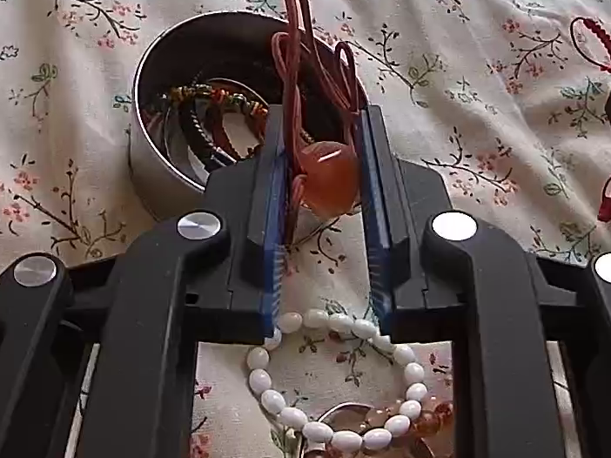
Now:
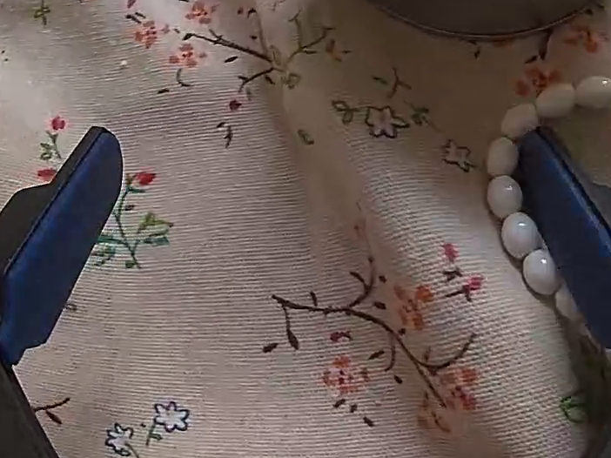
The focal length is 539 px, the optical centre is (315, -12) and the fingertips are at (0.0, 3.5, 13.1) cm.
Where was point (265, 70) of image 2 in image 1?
[69, 238]
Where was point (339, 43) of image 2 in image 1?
[128, 237]
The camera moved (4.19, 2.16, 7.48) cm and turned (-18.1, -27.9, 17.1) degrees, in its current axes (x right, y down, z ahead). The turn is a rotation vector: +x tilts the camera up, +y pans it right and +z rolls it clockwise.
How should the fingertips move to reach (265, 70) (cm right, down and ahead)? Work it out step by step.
Match in image 1: (69, 238)
Lens distortion: too large to triangulate
Depth by eye ≈ 15.3 cm
Right of the camera = (x - centre x) · depth / focal length = (265 - 315) · 15.3 / 539 = -1.4 cm
Down from the camera = (y - centre y) · depth / focal length = (70 - (-12)) · 15.3 / 539 = 2.3 cm
Offset = (right, down, depth) - fingertips = (-1.4, 2.3, 15.3) - (0.0, 3.5, 13.1) = (-1.4, -1.2, 2.2) cm
Between the fingers? no
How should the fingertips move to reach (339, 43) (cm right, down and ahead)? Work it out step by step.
Match in image 1: (128, 237)
Lens distortion: too large to triangulate
Depth by eye ≈ 13.6 cm
Right of the camera = (x - centre x) · depth / focal length = (339 - 315) · 13.6 / 539 = 0.6 cm
Down from the camera = (y - centre y) · depth / focal length = (43 - (-12)) · 13.6 / 539 = 1.4 cm
Offset = (right, down, depth) - fingertips = (0.6, 1.4, 13.6) - (0.0, 3.5, 13.1) = (0.6, -2.1, 0.5) cm
Between the fingers? no
